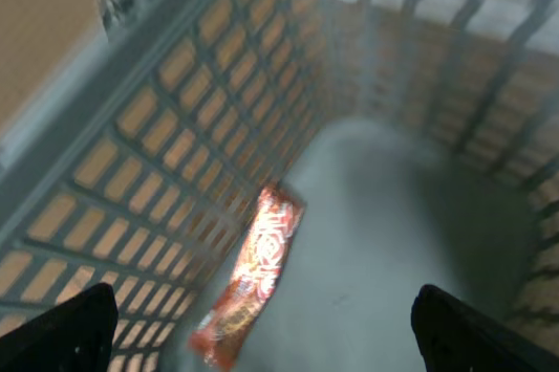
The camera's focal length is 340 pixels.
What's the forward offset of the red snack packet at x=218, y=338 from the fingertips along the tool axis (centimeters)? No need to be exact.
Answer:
Estimated 15cm.
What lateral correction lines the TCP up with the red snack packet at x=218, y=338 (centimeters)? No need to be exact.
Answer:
4cm to the left, more or less.
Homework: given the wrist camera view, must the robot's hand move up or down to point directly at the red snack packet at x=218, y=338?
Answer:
That's a move down.
